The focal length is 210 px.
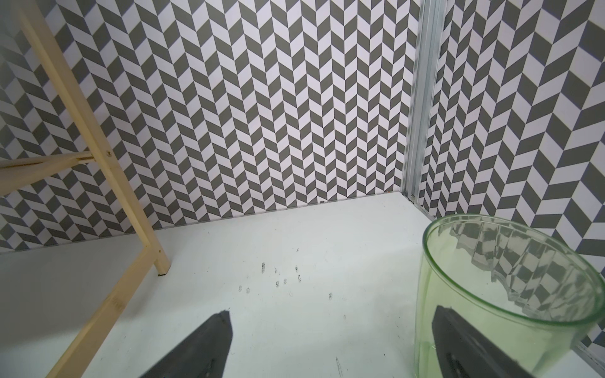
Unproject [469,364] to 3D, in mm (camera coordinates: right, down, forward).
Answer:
(48, 50, 67)

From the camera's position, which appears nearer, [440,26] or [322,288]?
[322,288]

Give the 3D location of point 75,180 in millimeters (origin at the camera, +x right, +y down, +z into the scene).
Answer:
(-466, -33, 401)

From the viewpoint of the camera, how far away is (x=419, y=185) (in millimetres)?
529

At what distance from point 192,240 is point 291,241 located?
19.1 cm

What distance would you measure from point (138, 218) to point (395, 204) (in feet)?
1.473

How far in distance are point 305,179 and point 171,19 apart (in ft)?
1.140

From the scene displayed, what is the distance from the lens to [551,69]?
9.78 inches

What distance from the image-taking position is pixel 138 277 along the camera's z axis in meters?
0.264

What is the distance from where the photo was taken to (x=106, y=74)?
0.353 metres

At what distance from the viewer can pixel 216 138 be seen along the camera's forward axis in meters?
0.428

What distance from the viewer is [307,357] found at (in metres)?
0.214

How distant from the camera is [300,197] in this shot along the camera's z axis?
51.9 centimetres

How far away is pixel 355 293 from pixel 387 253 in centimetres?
9.3

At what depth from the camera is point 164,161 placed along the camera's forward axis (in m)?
0.428

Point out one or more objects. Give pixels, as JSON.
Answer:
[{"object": "green glass tumbler", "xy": [510, 294]}]

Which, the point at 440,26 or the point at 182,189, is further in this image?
the point at 182,189

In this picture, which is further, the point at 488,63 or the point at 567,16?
the point at 488,63
